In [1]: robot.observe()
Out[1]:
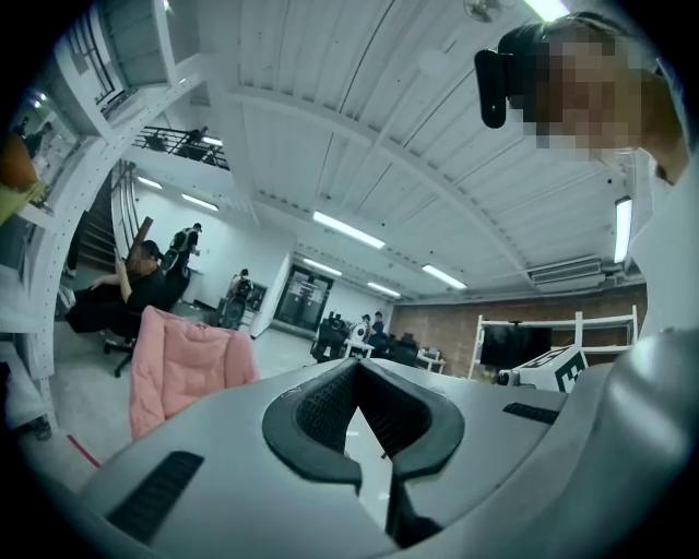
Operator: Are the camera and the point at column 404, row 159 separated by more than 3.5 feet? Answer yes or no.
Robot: Yes.
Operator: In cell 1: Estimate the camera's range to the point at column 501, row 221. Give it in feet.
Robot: 6 feet.
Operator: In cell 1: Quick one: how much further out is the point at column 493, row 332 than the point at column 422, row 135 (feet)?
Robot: 4 feet.
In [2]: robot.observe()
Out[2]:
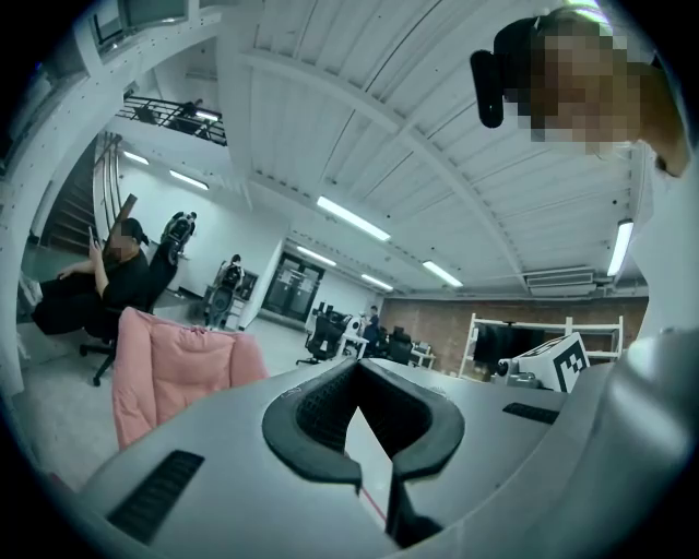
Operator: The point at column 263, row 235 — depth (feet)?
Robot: 11 feet.
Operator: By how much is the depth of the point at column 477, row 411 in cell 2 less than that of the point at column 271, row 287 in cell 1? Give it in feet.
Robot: 12 feet.
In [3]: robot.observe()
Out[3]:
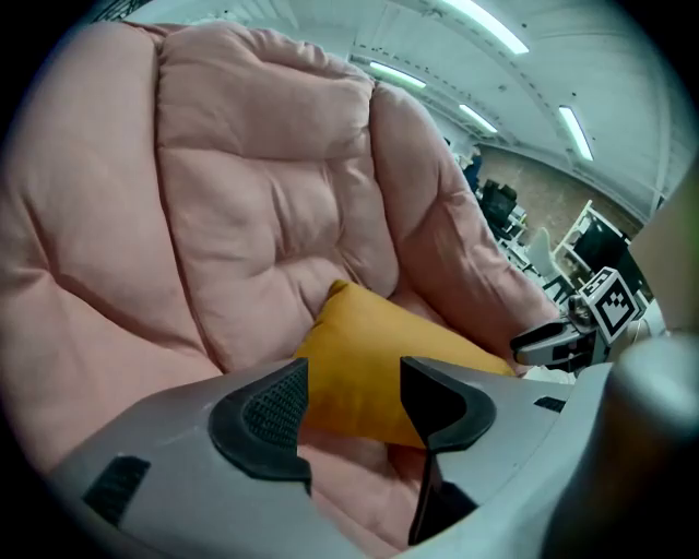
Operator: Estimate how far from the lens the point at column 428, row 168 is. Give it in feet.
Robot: 1 foot.
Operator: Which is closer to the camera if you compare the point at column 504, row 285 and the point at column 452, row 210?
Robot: The point at column 504, row 285.
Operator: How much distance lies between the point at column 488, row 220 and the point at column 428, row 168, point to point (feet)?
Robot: 10 feet.
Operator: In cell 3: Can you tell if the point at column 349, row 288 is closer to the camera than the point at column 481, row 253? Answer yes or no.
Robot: Yes.
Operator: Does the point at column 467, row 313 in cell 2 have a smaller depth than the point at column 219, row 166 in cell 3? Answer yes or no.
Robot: No.
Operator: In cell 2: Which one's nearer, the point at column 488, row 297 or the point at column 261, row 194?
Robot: The point at column 261, row 194.
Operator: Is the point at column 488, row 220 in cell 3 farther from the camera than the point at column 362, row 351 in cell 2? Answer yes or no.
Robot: No.
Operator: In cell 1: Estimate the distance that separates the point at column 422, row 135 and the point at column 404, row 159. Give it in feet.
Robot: 1 foot.
